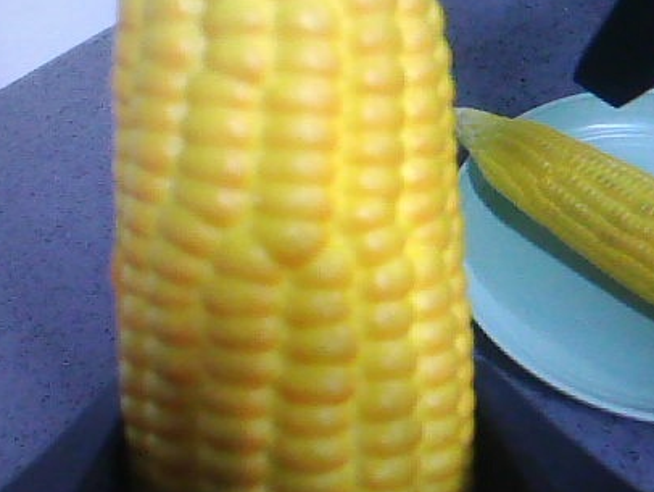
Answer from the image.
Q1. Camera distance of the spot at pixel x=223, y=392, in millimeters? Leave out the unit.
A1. 89

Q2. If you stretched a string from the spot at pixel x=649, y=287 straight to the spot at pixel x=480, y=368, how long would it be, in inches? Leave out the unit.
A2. 10.9

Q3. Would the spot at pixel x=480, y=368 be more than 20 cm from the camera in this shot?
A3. no

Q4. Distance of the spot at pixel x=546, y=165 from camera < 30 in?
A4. yes

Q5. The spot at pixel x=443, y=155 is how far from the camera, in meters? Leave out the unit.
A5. 0.096

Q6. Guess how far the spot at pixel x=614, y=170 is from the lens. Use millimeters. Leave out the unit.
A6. 374

